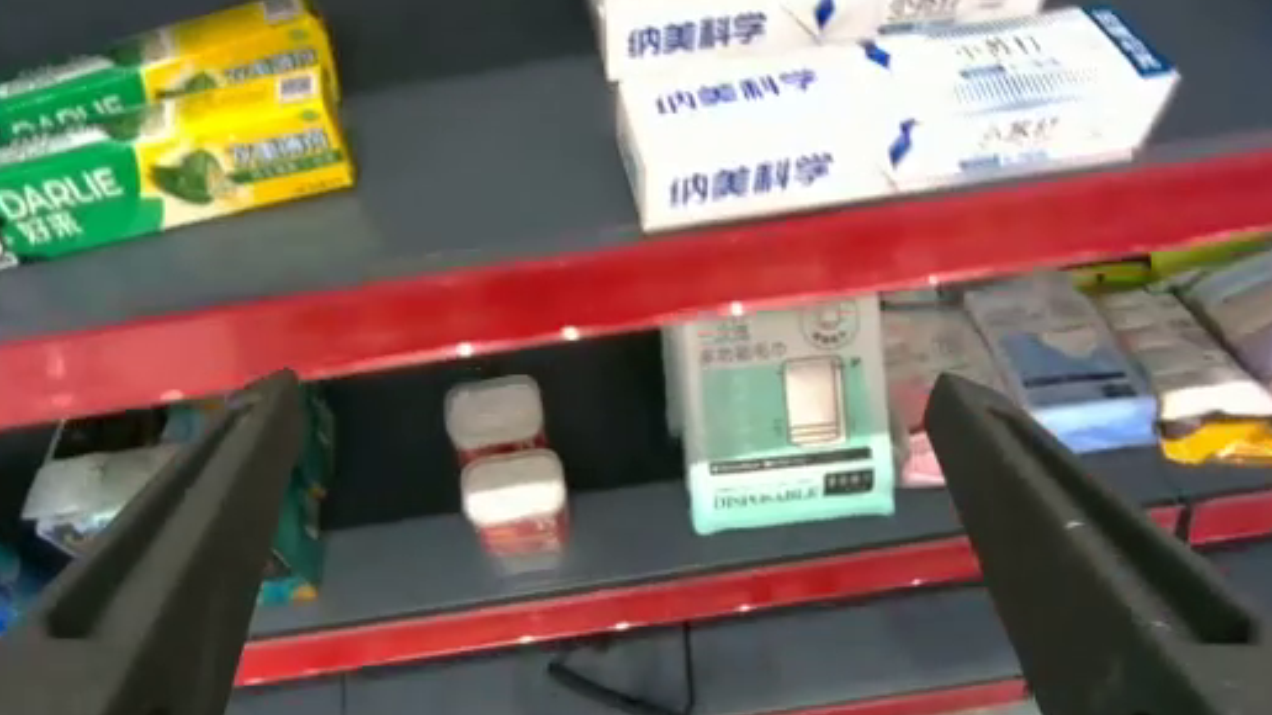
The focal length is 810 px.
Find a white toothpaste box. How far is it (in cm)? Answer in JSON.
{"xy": [1039, 89], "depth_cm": 31.6}
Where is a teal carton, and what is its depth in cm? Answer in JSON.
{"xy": [782, 398], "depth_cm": 67.4}
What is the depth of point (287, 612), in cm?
68.2
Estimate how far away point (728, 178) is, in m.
0.334
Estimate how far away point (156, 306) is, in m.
0.354
